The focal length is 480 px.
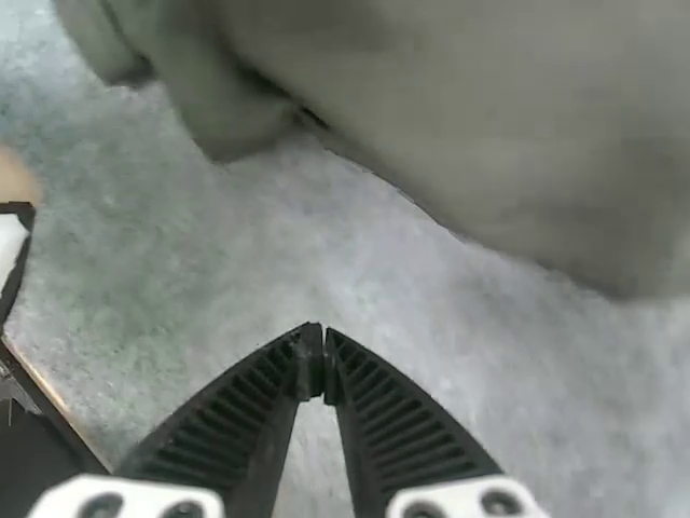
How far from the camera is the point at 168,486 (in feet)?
0.247

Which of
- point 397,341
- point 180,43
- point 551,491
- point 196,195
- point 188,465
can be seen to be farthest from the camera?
point 551,491

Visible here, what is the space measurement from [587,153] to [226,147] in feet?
0.477

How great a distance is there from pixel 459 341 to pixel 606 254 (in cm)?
7.5

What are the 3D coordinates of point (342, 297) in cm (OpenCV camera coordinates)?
(-0.6, 1.7, 21.8)

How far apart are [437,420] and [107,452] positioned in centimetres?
20.5

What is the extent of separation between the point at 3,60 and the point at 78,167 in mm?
46

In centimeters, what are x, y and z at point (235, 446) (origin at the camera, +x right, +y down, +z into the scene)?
(-2.2, 3.4, 8.8)

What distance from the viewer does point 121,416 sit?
9.04 inches

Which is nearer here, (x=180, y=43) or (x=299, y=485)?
(x=180, y=43)

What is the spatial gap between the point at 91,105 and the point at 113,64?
20 mm

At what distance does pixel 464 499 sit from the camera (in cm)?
7.3

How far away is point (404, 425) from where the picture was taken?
0.094 m

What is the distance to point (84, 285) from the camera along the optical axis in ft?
0.690

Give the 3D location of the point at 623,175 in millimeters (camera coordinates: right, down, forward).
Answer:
(109, -34, 198)

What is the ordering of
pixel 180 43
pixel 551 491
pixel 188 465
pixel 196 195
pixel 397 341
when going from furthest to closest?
pixel 551 491
pixel 397 341
pixel 196 195
pixel 180 43
pixel 188 465

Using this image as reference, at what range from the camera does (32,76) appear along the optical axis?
18.6 cm

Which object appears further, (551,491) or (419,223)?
(551,491)

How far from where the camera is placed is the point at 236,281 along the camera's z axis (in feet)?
0.702

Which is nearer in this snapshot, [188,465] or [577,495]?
[188,465]

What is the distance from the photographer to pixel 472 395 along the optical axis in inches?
9.24

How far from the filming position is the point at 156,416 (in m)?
0.230

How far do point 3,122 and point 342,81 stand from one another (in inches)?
5.24
